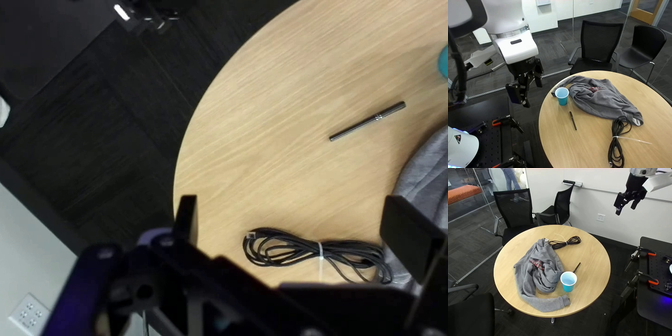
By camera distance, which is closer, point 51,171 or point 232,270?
point 232,270

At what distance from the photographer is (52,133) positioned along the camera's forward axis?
4.964 feet

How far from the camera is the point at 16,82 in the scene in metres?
1.157

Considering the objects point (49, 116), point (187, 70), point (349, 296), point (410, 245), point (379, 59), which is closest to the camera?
point (349, 296)

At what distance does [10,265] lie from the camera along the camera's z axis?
140.2 cm

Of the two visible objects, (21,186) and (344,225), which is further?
(21,186)

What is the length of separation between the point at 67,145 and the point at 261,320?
163.2 centimetres

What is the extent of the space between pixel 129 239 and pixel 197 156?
3.981 ft

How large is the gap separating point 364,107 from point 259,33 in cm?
22.1

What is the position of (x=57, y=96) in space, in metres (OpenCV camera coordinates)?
(-0.695, -0.299, 1.433)

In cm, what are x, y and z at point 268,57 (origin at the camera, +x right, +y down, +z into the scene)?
(7.5, -18.5, 57.2)

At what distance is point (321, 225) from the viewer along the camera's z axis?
0.689 metres

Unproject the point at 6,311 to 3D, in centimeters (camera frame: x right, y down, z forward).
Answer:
(-82.2, 54.0, 129.1)

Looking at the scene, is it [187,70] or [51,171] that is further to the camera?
[51,171]

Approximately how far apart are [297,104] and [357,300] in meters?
0.539

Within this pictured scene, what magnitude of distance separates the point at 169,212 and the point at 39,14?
3.128 feet

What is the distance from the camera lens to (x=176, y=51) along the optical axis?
1.336 metres

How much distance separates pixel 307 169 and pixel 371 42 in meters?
0.238

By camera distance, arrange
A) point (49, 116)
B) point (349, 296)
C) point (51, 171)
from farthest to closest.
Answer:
point (51, 171) > point (49, 116) > point (349, 296)

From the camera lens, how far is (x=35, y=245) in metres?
1.551

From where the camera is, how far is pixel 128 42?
1324 millimetres

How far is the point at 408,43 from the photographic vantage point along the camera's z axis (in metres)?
0.546

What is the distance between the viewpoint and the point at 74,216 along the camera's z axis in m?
1.694
